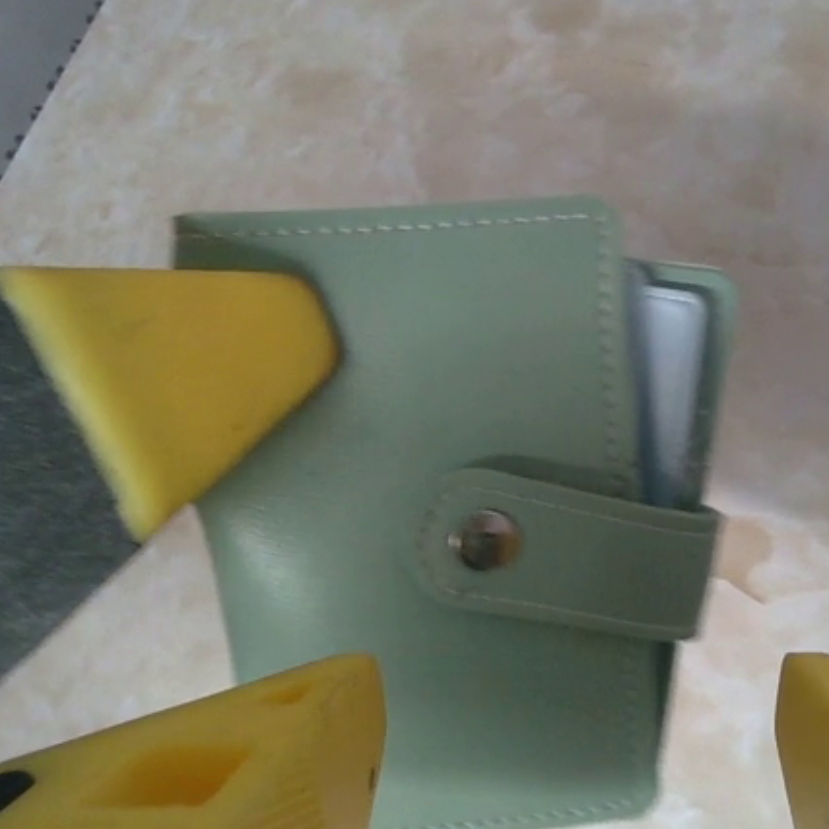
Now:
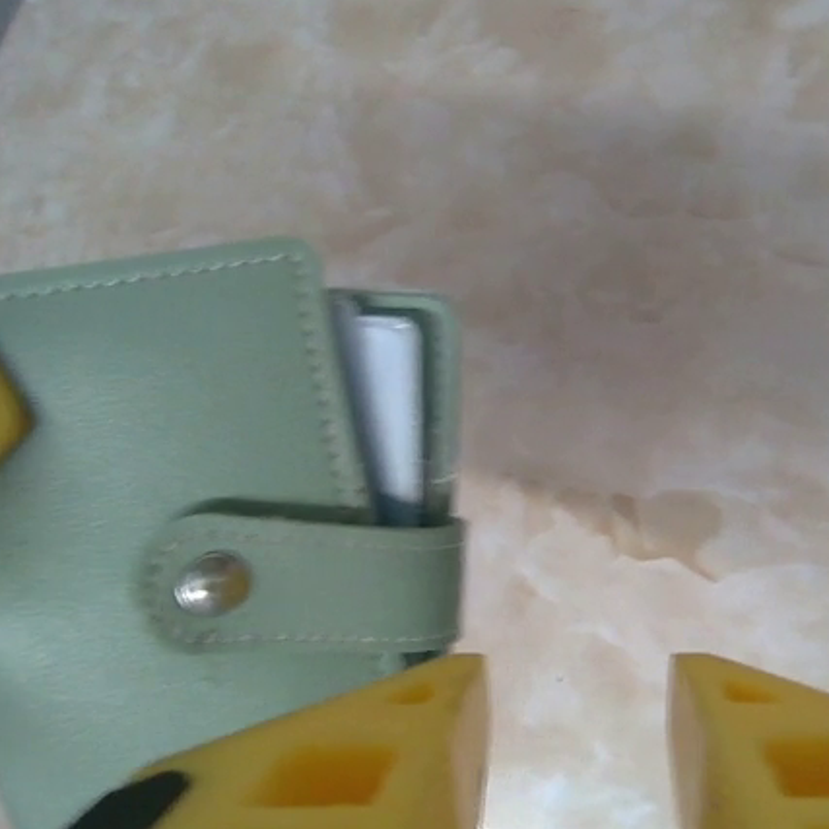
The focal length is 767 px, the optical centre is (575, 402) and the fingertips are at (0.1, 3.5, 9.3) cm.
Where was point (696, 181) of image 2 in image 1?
[757, 231]
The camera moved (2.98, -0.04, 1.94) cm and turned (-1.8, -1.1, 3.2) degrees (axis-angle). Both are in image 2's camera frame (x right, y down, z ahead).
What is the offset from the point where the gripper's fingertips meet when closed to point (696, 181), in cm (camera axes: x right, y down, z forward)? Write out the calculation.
In image 1: (757, 231)
Lens distortion: small
Corrected for the turn = (757, 231) rotated by (1.8, 1.1, -3.2) degrees = (763, 194)
Parallax in x = 763 − 696 = 67 px
Pixels from centre = 763 − 575 = 188 px
Depth = (focal length × move right − pixels from centre × move ahead) / parallax = (767 × 2.98 − 188 × 1.94) / 67 = (2285.66 − 364.72) / 67 = 1920.94 / 67 = 28.7 cm
Right of the camera = (x − centre x) × depth / focal length = (696 − 575) × 28.7 / 767 = 4.5 cm
Down from the camera = (y − centre y) × depth / focal length = (181 − 402) × 28.7 / 767 = -8.3 cm
From the fingertips = (right, down, depth) − fingertips = (4.5, -8.3, 28.7) − (0.1, 3.5, 9.3) = (4.4, -11.8, 19.4) cm
Between the fingers? no
